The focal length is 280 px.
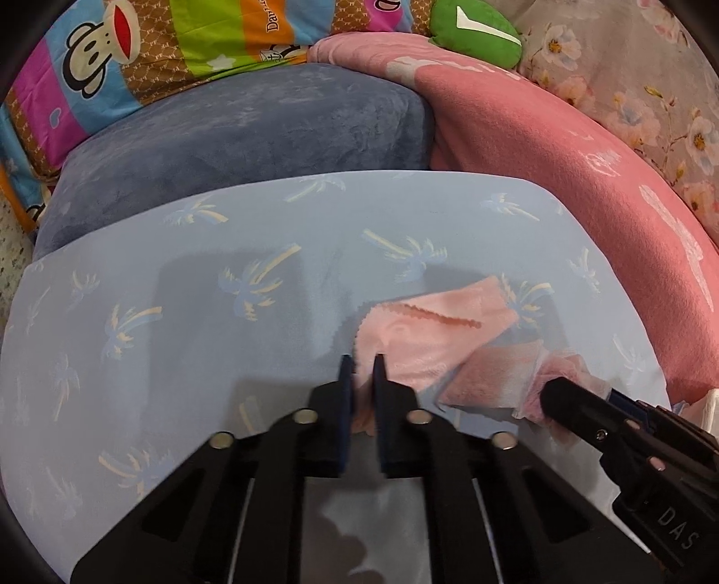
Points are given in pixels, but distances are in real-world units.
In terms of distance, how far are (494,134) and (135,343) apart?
0.479 meters

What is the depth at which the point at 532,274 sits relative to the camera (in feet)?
0.559

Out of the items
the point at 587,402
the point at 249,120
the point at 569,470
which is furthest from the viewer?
the point at 249,120

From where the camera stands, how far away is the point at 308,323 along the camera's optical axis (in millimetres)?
133

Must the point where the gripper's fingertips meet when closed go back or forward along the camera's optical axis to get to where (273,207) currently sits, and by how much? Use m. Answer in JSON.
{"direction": "forward", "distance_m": 0.046}

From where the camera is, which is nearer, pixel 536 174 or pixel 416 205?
pixel 416 205

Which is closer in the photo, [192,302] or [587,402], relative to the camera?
[587,402]

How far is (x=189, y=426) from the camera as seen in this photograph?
0.099m

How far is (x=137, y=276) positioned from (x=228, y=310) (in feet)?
0.274

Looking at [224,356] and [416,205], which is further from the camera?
[416,205]

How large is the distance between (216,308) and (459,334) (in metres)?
0.127

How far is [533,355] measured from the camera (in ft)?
0.355

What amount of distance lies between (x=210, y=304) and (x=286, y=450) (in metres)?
0.101

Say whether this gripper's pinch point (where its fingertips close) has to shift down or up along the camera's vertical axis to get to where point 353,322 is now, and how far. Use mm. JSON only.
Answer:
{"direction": "up", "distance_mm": 21}

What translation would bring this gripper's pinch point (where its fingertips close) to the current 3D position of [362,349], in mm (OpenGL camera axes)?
(-1, 10, 8)

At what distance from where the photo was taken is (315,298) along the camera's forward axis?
141 mm

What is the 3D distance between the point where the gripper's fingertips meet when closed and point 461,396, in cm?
4.8

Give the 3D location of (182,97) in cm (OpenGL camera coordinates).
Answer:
(-38.9, 41.7, -37.5)

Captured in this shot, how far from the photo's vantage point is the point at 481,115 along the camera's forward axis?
337 millimetres

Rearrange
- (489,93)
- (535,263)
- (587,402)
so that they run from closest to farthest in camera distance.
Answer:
(587,402), (535,263), (489,93)

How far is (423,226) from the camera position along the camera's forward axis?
0.592ft

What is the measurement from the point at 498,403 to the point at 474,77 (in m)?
0.536

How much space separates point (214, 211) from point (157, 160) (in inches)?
7.34

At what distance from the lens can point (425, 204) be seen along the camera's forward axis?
0.636 ft

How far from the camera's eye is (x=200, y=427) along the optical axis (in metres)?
0.100

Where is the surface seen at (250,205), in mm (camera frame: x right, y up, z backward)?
(-82, 62, -176)

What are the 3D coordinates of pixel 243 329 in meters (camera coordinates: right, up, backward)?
(-0.061, -0.018, -0.128)
